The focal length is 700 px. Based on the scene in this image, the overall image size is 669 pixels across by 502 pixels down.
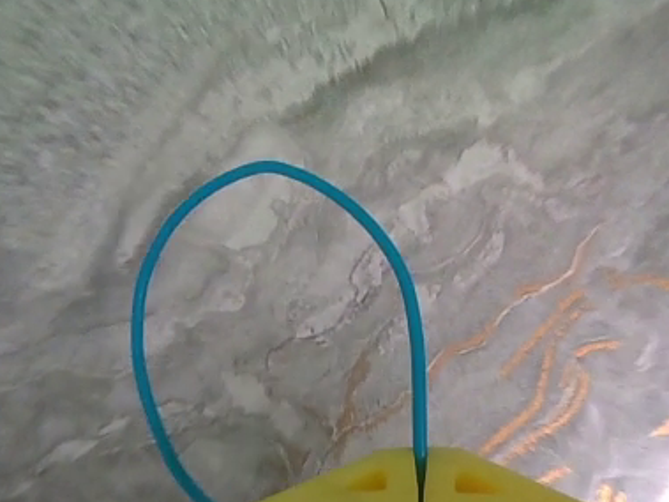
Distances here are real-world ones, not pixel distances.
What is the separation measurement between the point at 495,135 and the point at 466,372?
0.150 feet

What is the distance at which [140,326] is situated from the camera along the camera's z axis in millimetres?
130

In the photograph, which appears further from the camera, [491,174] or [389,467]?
[491,174]

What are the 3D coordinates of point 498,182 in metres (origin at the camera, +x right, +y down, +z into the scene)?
(0.032, -0.013, 0.131)

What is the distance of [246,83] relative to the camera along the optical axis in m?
0.135

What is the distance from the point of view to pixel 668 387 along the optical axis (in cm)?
12.6

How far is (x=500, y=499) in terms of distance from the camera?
0.076 m

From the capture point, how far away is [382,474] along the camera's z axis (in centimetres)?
8.4

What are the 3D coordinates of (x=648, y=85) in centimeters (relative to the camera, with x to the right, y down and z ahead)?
(6.3, -3.3, 13.3)

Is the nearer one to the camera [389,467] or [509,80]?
[389,467]

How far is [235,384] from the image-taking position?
129mm

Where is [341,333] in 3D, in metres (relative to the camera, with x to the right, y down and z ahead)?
(0.002, 0.015, 0.129)

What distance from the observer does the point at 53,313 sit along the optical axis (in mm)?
131

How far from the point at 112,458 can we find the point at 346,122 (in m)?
0.074

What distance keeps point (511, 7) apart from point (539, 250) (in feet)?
0.161

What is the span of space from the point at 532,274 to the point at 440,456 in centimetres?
5.3

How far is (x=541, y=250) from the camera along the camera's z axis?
5.11 inches

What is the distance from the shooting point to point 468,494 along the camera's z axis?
0.077 meters

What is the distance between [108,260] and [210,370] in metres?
0.028

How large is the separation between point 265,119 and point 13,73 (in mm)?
48
